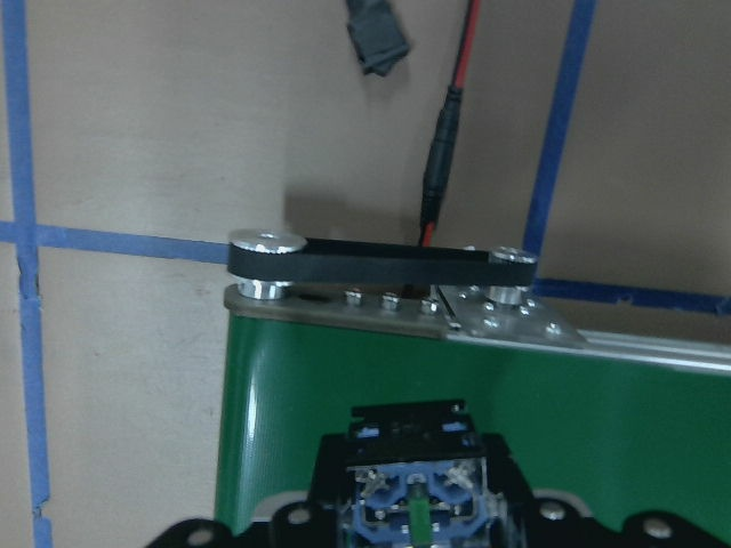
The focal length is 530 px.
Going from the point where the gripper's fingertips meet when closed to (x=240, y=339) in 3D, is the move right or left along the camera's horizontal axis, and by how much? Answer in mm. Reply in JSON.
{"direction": "left", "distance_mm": 59}

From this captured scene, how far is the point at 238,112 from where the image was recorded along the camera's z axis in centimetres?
23.5

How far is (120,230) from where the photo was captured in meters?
0.25

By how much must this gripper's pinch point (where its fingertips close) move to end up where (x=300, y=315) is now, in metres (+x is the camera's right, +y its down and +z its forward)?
(-0.037, -0.043, 0.028)

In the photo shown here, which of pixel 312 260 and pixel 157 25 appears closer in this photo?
pixel 312 260

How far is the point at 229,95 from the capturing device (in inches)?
9.18

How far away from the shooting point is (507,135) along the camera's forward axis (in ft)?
0.80

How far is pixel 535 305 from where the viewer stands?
0.24 m

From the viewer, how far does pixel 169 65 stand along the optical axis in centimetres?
22.9

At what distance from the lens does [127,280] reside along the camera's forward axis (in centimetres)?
25.5

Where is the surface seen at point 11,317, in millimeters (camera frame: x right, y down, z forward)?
(-174, 20, 257)

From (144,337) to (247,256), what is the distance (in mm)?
113

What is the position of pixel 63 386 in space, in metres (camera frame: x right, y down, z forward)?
(-0.155, 0.056, 0.269)

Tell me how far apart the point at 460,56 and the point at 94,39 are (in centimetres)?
15.7

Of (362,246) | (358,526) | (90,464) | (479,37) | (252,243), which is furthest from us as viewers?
(90,464)

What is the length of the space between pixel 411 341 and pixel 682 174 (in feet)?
0.54

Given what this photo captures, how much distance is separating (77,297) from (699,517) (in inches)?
11.64

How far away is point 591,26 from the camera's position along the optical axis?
23.2 centimetres

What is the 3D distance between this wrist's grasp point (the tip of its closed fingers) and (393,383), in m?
0.04

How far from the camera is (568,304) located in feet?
0.88

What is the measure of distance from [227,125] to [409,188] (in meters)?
0.09

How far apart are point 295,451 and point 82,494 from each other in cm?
16.1

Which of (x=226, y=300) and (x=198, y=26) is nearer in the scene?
(x=226, y=300)

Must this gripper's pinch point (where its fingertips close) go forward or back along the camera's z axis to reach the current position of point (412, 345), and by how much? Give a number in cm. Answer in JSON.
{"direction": "forward", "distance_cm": 3.3}

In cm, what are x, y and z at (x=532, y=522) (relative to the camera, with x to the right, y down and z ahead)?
(3.3, 5.0, 10.6)

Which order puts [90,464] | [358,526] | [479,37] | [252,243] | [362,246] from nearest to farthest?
[358,526], [252,243], [362,246], [479,37], [90,464]
